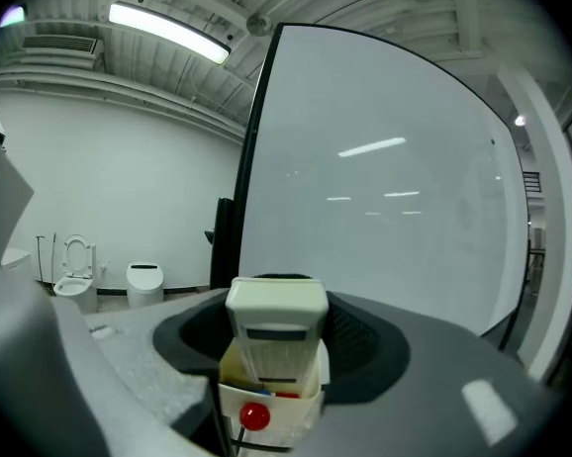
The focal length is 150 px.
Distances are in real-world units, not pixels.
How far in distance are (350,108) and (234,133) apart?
7.741ft

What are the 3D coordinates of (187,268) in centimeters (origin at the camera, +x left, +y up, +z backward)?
(145.5, -61.7, -195.0)

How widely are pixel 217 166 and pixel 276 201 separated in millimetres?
2428

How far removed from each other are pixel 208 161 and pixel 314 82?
235.6cm

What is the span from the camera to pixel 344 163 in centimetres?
20.1

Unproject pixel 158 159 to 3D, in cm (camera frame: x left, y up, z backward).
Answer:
(173.0, 91.3, -152.0)

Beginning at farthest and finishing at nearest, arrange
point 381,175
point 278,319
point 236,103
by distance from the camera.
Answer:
1. point 236,103
2. point 381,175
3. point 278,319

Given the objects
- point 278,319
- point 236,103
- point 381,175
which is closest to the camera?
point 278,319

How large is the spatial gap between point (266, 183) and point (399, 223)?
0.207 meters

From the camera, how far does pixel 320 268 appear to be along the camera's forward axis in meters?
0.200

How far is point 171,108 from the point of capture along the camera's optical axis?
4.190 feet

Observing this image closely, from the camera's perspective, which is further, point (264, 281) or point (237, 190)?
point (237, 190)

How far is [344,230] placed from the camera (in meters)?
0.200

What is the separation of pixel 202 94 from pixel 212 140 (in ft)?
2.423

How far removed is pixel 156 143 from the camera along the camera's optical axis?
145.8 cm

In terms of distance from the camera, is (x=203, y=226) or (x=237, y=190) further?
(x=203, y=226)

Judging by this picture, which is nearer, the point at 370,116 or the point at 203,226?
the point at 370,116

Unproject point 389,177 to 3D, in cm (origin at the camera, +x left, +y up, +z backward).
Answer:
(-16.1, 7.6, -19.8)

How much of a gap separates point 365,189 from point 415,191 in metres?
0.089

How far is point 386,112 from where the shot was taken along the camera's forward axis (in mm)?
196

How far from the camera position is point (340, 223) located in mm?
200

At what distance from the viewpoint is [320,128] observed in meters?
0.202

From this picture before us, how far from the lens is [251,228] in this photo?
0.667ft
